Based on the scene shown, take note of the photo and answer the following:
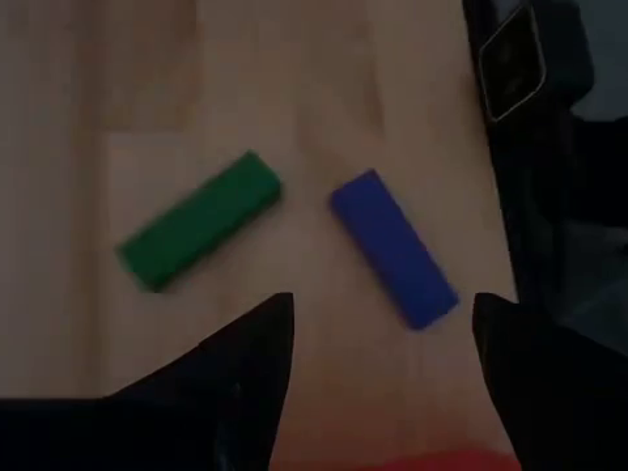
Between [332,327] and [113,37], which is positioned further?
[113,37]

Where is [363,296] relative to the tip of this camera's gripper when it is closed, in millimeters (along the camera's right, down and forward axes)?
(5, 9, 94)

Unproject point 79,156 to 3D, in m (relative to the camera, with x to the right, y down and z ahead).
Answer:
(-0.111, -0.037, 0.209)

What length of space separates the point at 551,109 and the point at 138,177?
0.654 feet

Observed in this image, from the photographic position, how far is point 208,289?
199 millimetres

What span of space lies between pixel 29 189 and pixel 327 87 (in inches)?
5.94

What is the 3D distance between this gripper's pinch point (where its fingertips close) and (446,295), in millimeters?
90

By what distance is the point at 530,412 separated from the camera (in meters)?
0.076

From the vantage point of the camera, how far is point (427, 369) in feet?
0.645

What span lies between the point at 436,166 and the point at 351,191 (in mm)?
52

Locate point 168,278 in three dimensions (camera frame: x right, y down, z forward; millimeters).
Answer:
(-62, 18, 185)

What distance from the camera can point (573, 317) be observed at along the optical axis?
0.669 feet

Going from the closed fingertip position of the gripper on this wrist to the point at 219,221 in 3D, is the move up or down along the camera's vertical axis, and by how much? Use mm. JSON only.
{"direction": "up", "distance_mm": 26}

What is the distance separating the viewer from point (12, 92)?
0.700 ft

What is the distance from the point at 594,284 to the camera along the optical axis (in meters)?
0.208

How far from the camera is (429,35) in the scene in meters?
0.235

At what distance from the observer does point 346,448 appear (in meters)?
0.187

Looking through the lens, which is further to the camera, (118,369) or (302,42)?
(302,42)

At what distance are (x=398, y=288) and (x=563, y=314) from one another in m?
0.090

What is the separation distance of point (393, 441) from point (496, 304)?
0.404 ft

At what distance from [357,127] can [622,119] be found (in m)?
0.151

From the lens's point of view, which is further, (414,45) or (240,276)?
(414,45)

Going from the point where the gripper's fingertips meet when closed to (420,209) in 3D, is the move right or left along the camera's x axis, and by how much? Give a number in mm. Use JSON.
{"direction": "right", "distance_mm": 36}

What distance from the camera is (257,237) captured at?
205 mm

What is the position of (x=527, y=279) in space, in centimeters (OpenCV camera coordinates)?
(10.9, 2.2, 20.8)
